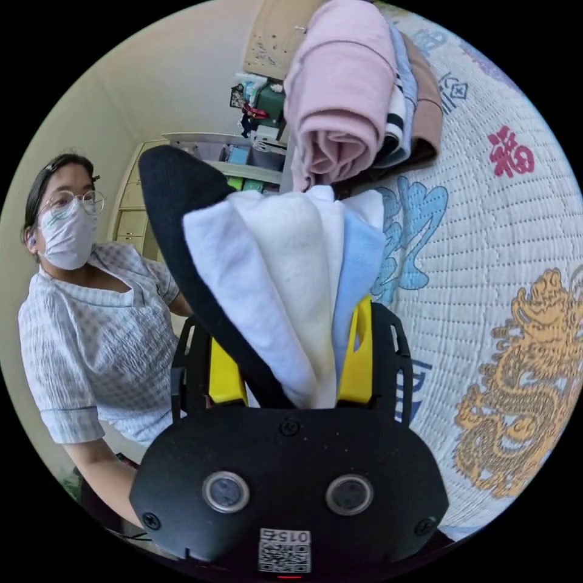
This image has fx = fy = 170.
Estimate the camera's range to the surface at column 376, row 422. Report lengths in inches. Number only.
1.7
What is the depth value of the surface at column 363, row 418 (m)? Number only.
0.046
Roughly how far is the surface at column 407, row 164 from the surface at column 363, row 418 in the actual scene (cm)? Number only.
21.4
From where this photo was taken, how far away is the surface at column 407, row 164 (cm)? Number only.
12.1
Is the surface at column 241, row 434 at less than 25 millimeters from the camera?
no
